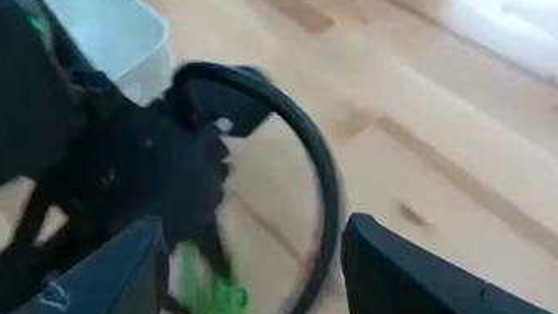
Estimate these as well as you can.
[INFO] the point at column 167, row 184 or the point at column 547, row 60 in front: The point at column 167, row 184.
[INFO] depth of the point at column 459, row 308: 2.8 inches.
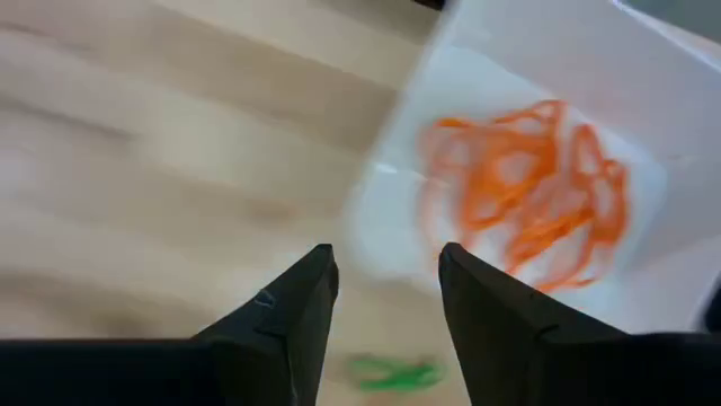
[INFO] depth of the point at column 646, row 138: 8.3 inches.
